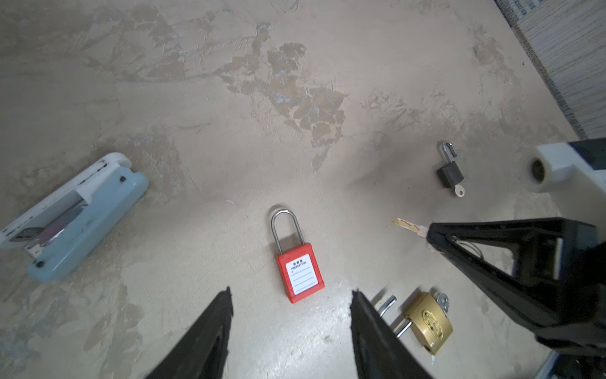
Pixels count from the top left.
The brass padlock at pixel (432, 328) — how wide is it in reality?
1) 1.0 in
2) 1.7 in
2) 1.7 in

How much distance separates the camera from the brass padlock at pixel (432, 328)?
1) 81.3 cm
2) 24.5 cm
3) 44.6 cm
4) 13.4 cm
2) 24.5 cm

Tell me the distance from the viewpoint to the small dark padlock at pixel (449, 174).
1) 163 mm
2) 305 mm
2) 305 mm

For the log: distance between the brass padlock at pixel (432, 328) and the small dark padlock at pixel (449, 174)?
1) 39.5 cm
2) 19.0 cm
2) 19.0 cm

